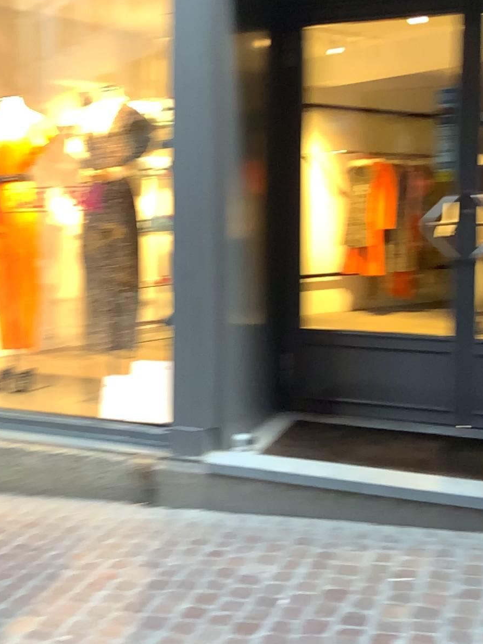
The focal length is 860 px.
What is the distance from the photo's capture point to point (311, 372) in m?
4.89

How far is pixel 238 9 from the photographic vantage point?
4.00 m

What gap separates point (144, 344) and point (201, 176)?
1.23m

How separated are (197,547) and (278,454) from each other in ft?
2.17

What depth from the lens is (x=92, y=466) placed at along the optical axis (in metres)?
4.25

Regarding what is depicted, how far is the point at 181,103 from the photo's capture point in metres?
3.87

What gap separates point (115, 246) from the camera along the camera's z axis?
469 centimetres

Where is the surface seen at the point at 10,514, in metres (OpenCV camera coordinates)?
(-1.07, 0.90, 4.02)

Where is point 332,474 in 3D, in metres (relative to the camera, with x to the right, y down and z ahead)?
(0.38, 0.64, 3.74)

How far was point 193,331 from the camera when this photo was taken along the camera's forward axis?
13.2 ft

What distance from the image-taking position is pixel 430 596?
9.88 ft

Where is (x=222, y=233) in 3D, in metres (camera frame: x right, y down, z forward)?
(-0.09, -0.41, 3.96)

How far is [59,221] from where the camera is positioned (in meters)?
4.75

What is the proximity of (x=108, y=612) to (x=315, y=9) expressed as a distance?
2949 millimetres

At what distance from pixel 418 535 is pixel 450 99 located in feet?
7.38

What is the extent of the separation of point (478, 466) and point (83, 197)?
242 centimetres

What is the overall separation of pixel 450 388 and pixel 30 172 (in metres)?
2.56

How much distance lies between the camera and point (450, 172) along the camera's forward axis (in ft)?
14.8
